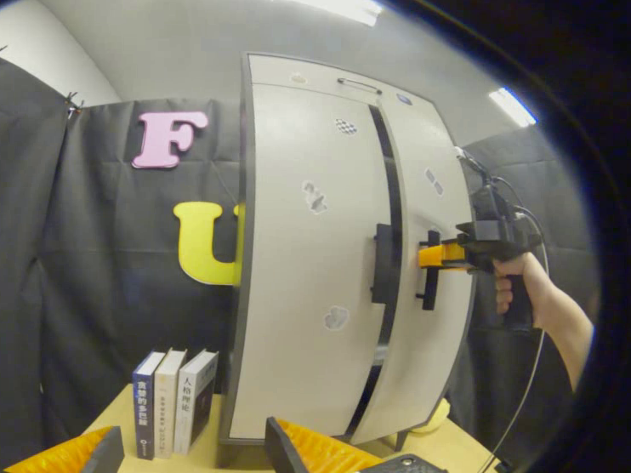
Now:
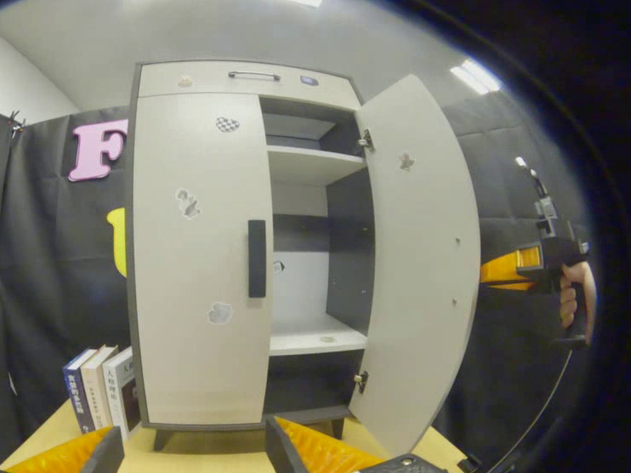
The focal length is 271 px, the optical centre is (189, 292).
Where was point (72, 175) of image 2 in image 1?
[137, 162]
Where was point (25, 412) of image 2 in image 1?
[52, 418]
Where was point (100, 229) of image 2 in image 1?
[165, 221]
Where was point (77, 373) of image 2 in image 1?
[150, 379]
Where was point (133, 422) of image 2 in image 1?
[195, 435]
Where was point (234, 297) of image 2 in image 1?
[351, 301]
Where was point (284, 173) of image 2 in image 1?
hidden
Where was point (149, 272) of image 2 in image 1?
[267, 267]
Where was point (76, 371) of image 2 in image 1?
[149, 377]
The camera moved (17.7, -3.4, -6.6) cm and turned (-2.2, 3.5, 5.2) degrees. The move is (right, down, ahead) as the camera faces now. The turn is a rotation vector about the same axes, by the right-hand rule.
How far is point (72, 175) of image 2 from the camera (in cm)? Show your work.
In image 1: (137, 162)
Lens distortion: too large to triangulate
Depth: about 98.6 cm
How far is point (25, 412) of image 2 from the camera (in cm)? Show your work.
In image 1: (52, 418)
Lens distortion: too large to triangulate
Depth: about 99.4 cm
